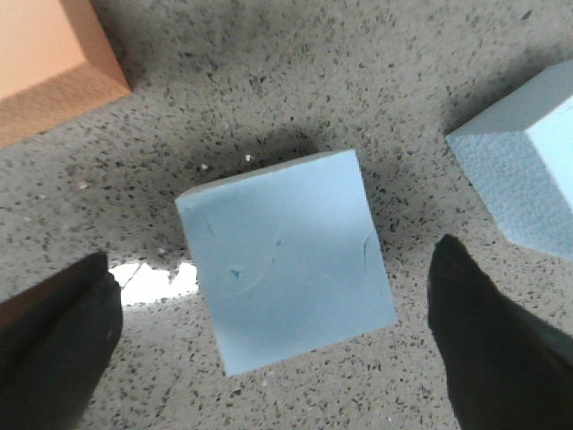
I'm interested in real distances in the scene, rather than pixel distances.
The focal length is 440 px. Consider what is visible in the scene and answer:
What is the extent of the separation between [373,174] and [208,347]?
10.8 centimetres

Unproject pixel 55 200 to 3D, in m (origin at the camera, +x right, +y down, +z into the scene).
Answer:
(-0.097, 0.002, 0.186)

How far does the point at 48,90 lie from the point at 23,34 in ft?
0.06

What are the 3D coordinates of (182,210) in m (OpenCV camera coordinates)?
(-0.032, 0.005, 0.134)

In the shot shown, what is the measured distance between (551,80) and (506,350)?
147mm

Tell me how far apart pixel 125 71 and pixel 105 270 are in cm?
12.1

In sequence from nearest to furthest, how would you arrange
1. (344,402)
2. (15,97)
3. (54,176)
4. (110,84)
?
(15,97) → (110,84) → (54,176) → (344,402)

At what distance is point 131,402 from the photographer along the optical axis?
194 millimetres

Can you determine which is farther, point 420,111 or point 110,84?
point 420,111

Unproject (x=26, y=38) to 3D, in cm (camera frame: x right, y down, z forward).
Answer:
(-7.4, -4.4, 12.5)

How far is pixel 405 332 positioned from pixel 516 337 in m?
0.14

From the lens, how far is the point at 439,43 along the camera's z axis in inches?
7.91

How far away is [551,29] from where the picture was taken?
0.677 ft

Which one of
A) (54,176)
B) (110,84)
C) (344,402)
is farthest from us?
(344,402)

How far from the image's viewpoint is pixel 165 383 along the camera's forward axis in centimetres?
19.5

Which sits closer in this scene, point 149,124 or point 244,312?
point 244,312

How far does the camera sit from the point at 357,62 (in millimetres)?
197

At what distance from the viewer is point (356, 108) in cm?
19.8

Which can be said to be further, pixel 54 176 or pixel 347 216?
pixel 54 176

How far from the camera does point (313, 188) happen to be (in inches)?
5.45

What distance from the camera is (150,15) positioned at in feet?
0.61

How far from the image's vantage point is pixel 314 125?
0.20 meters

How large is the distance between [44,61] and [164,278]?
101mm
